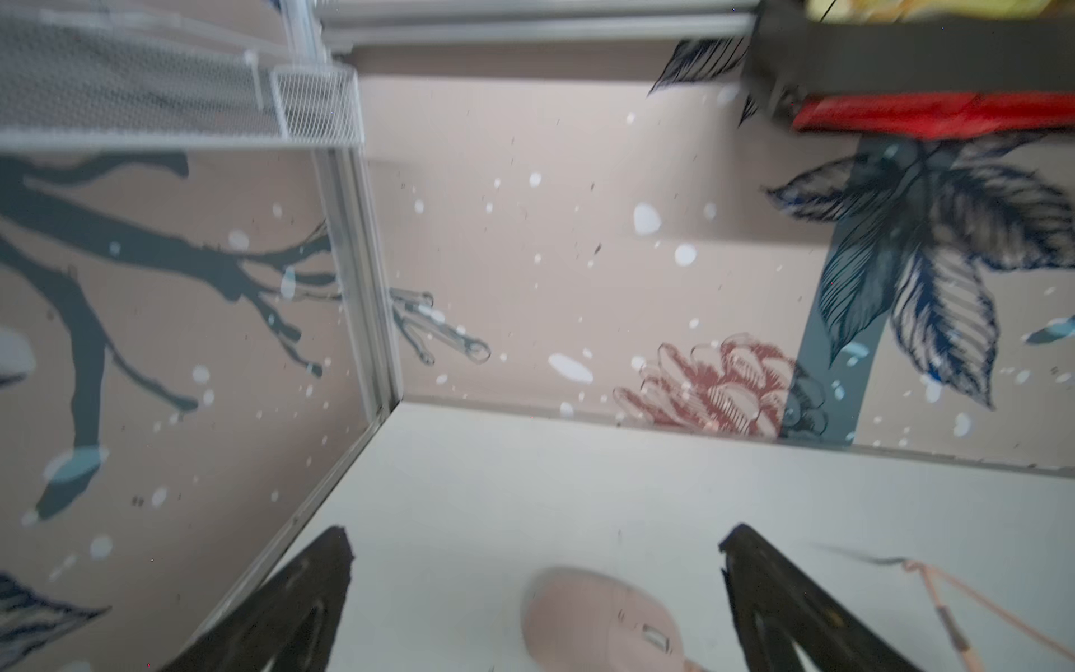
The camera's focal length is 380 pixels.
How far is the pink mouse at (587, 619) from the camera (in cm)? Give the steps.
True size ~ 11.1 cm
Edges: (520, 619), (673, 619)
Size in the image = 673 - 520 = 153 px
Distance = focal length * true size / size in the image = 380 * 11.1 / 153 = 27.6 cm
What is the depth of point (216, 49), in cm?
30.6
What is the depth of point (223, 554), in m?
0.343
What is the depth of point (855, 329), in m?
0.444
